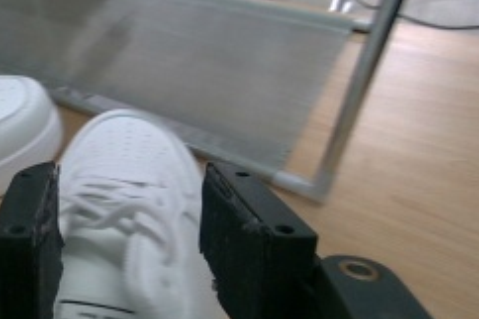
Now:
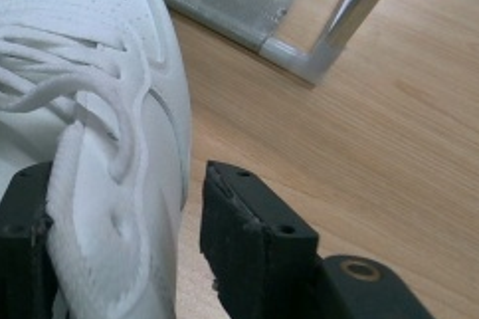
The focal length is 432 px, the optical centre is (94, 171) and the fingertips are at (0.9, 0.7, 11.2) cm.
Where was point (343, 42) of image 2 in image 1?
[334, 169]
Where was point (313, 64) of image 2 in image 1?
[318, 188]
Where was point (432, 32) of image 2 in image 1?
[415, 156]
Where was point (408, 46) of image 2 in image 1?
[397, 168]
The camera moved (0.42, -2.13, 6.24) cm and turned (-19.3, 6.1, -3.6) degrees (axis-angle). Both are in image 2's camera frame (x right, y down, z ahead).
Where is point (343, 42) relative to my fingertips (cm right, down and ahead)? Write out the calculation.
In image 1: (334, 169)
Lens distortion: small
Without the rotation = (334, 169) rotated by (19.3, -6.1, 3.6) degrees = (292, 36)
Shift in x = 292 − 343 = -51 px
Pixels from centre = 292 − 94 = 198 px
Depth = (focal length × move right − pixels from centre × move ahead) ÷ shift = (432 × 0.42 − 198 × 6.24) ÷ (-51) = (181.44 − 1235.52) ÷ (-51) = -1054.08 ÷ (-51) = 20.7 cm
Right of the camera = (x − centre x) × depth ÷ focal length = (343 − 94) × 20.7 ÷ 432 = 11.9 cm
Down from the camera = (y − centre y) × depth ÷ focal length = (42 − 171) × 20.7 ÷ 432 = -6.2 cm
Offset = (right, down, depth) − fingertips = (11.9, -6.2, 20.7) − (0.9, 0.7, 11.2) = (11.0, -6.9, 9.5) cm
Between the fingers? no
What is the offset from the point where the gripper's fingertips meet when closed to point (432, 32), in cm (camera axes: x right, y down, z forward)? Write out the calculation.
In image 1: (415, 156)
Lens distortion: small
Without the rotation = (415, 156) rotated by (19.3, -6.1, 3.6) degrees = (370, 29)
Shift in x = 370 − 432 = -62 px
Pixels from centre = 370 − 94 = 276 px
Depth = (focal length × move right − pixels from centre × move ahead) ÷ shift = (432 × 0.42 − 276 × 6.24) ÷ (-62) = (181.44 − 1722.24) ÷ (-62) = -1540.8 ÷ (-62) = 24.9 cm
Right of the camera ≈ 19.8 cm
Down from the camera ≈ -8.1 cm
Offset = (right, down, depth) − fingertips = (19.8, -8.1, 24.9) − (0.9, 0.7, 11.2) = (18.9, -8.8, 13.7) cm
Between the fingers? no
